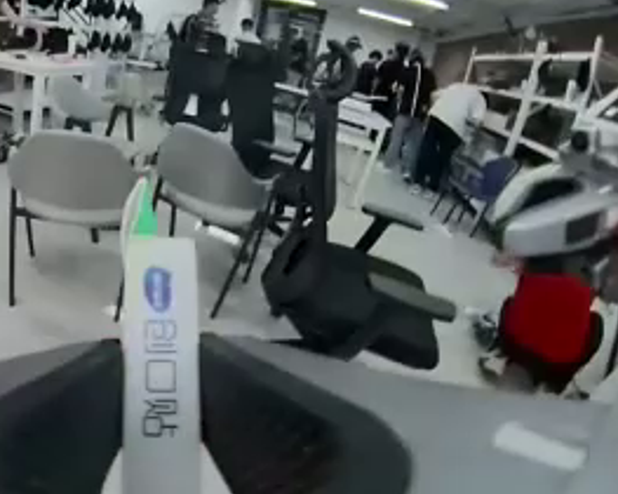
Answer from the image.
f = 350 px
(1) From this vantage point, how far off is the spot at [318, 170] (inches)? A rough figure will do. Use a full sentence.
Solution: From the viewpoint of this photo, the spot at [318, 170] is 36 in away.
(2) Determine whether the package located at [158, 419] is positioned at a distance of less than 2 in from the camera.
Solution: No
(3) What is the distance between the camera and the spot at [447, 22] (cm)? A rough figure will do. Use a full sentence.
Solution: The depth of the spot at [447, 22] is 500 cm.
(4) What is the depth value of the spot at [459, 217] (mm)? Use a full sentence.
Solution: The spot at [459, 217] is at a depth of 3993 mm.
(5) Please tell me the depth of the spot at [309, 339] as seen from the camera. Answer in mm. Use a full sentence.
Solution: Measured from the camera, the spot at [309, 339] is 1429 mm away.
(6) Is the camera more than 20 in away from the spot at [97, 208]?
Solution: Yes
